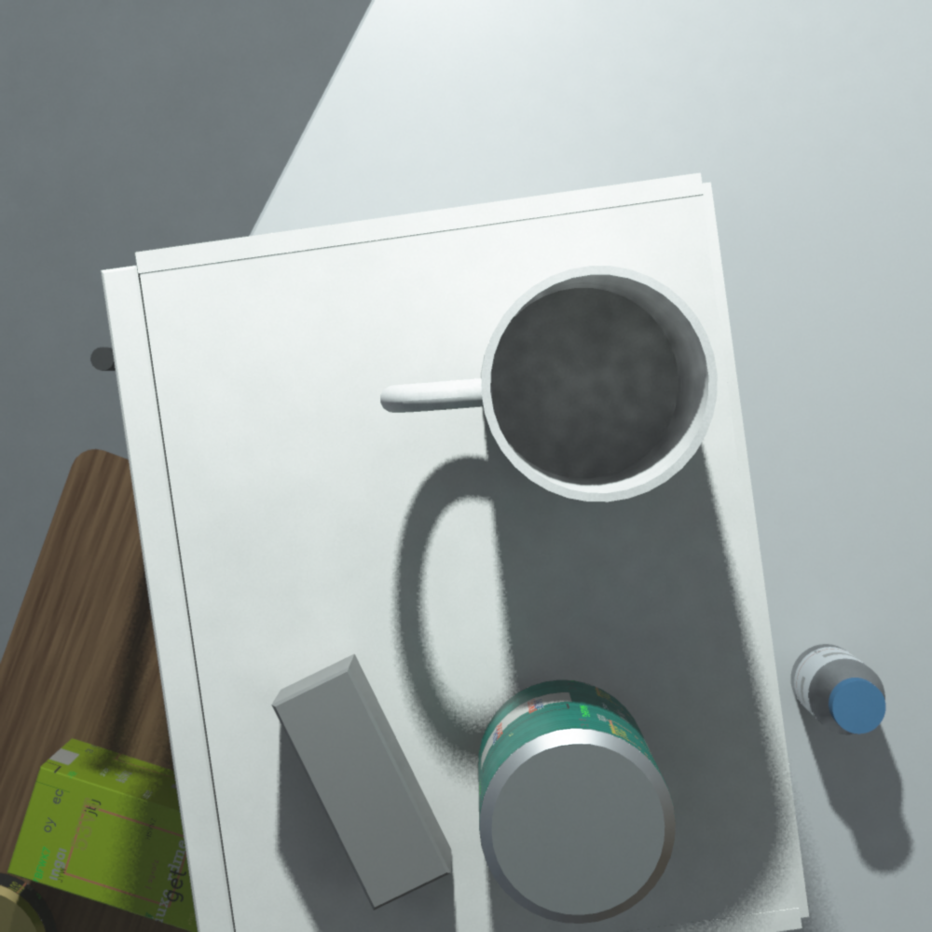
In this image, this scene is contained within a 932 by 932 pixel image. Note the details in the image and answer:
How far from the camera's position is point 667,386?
2.631 feet

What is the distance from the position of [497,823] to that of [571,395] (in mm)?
187

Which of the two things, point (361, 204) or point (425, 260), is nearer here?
point (425, 260)

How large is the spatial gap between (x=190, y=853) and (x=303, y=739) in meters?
0.081

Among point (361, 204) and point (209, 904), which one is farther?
point (361, 204)

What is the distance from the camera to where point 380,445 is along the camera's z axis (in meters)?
0.807

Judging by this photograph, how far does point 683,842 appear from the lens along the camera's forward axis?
0.813 m

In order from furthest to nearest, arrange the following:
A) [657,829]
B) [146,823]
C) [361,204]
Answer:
[361,204], [146,823], [657,829]

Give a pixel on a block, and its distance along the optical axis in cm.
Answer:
[363, 782], 77.2 cm

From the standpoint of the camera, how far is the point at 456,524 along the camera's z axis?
0.808m

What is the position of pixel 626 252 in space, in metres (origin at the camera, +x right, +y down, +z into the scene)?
(0.063, -0.083, 0.804)

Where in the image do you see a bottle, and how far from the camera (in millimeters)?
(839,690), 1160 millimeters

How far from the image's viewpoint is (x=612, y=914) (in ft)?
2.279

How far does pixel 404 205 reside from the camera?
1260mm

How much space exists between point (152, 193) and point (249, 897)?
115.6 centimetres

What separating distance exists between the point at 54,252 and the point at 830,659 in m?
0.941

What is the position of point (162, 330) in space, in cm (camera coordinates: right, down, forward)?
(-11.8, -5.3, 80.6)

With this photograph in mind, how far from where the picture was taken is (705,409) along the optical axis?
700mm

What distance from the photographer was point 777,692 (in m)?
0.811
